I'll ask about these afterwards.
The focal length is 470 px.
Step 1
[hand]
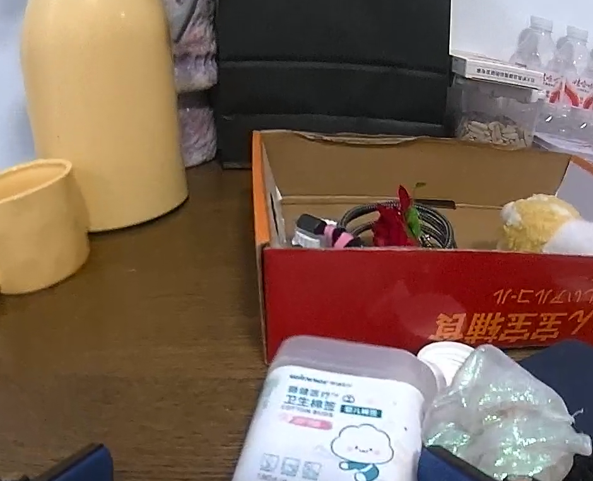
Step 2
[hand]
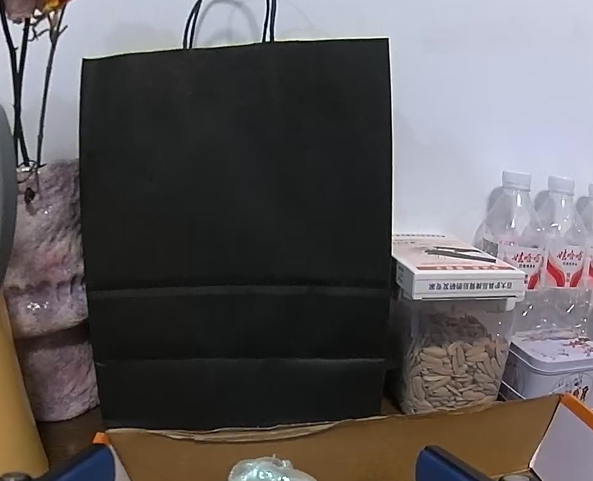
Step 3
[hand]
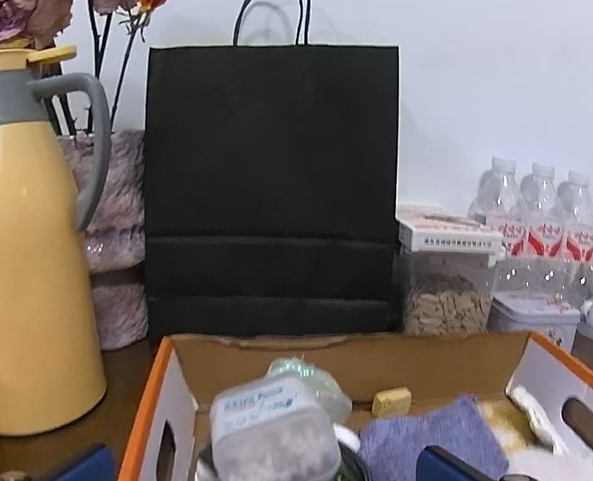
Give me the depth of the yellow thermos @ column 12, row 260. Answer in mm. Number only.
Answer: 299
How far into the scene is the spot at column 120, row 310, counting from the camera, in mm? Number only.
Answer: 483
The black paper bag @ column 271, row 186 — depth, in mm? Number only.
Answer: 462
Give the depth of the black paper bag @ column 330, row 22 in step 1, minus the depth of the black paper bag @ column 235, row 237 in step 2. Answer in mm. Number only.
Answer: 109
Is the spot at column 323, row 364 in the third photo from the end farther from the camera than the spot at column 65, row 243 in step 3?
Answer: Nope.
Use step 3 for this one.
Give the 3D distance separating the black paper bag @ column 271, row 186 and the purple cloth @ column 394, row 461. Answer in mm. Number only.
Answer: 287
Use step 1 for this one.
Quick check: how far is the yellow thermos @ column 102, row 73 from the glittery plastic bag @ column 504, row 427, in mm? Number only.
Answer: 361
